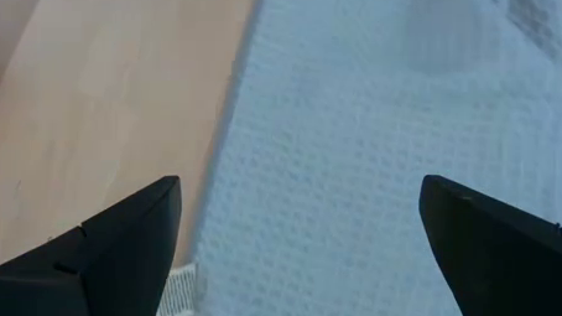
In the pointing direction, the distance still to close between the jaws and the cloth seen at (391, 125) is 4.5 inches.
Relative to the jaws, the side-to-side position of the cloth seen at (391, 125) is 2.5 inches to the right.
